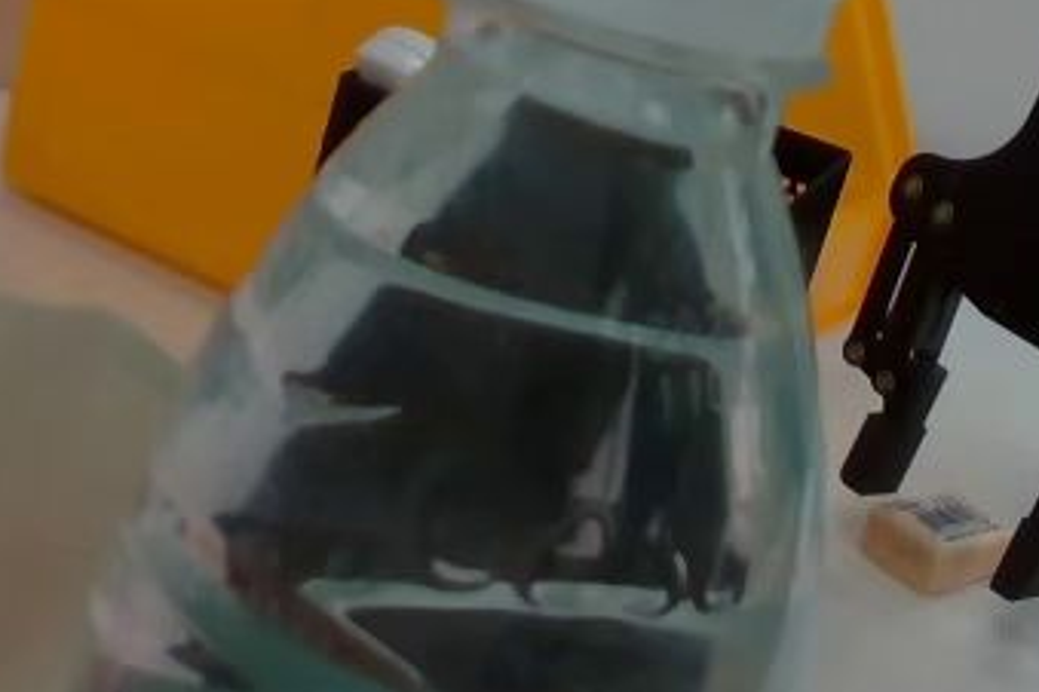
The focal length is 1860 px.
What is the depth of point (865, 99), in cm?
52.8
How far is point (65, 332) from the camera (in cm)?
31.7
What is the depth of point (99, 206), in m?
0.473
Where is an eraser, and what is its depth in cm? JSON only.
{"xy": [930, 540], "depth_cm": 43.7}
